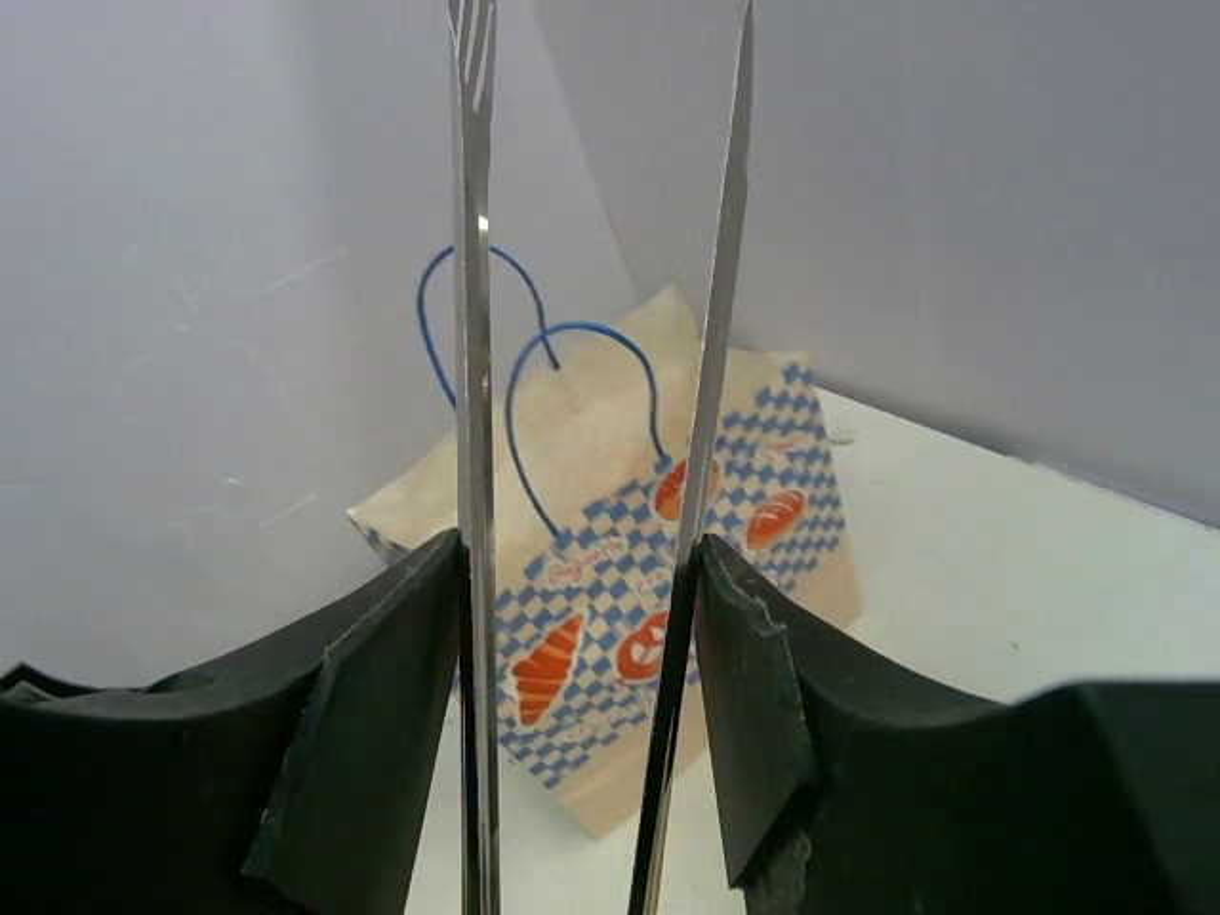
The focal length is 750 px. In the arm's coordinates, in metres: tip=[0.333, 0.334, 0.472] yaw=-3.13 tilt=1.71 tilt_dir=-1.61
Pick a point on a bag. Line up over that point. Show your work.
Bag: at (586, 687)
Where the gripper would land: below the picture
Gap right in the picture ≈ -0.103 m
Gap up in the picture ≈ 0.149 m
Picture right, in the arm's axes = (cos(yaw), sin(yaw)) = (cos(-3.13), sin(-3.13)) = (-1.000, -0.012)
Picture up, in the arm's axes = (-sin(yaw), cos(yaw)) = (0.012, -1.000)
Move = gap right × picture right + gap up × picture up = -0.103 × (-1.000, -0.012) + 0.149 × (0.012, -1.000) = (0.105, -0.148) m
Goal = tip + move = (0.333, 0.334) + (0.105, -0.148) = (0.438, 0.186) m
Distance to move = √(0.105² + (-0.148)²) = 0.181 m
Already lined up (within 0.02 m)? 0.181 ≥ 0.02, so no
